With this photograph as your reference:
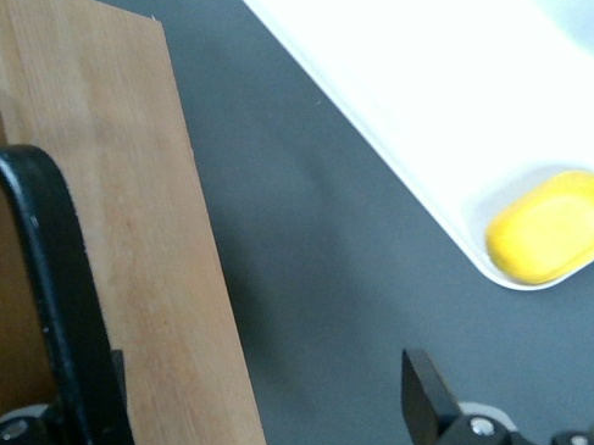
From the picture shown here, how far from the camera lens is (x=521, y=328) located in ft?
1.072

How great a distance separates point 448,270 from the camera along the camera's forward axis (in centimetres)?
34.0

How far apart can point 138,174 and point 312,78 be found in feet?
0.670

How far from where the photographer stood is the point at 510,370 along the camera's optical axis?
0.335 m

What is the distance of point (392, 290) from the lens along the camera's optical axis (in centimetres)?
36.1

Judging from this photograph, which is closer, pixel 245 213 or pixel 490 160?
pixel 490 160

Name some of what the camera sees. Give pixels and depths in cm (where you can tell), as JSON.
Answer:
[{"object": "cream rectangular tray", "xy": [381, 27], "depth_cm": 32.6}, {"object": "long black wire handle", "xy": [57, 270]}]

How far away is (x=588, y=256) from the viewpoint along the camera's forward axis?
0.268 meters

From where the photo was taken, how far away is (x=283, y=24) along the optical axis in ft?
1.166

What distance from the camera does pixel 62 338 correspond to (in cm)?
10.7

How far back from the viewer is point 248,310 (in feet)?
1.381

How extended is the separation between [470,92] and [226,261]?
0.797 feet

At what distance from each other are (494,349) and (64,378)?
11.97 inches

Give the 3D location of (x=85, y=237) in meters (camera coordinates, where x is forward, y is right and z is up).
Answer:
(0.165, -0.075, -0.005)

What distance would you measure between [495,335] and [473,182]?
109 millimetres

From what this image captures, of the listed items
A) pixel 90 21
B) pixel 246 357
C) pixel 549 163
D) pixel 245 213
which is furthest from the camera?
pixel 246 357

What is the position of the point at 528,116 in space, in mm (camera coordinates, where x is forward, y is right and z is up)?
(299, 149, 68)

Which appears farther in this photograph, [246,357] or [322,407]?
[246,357]
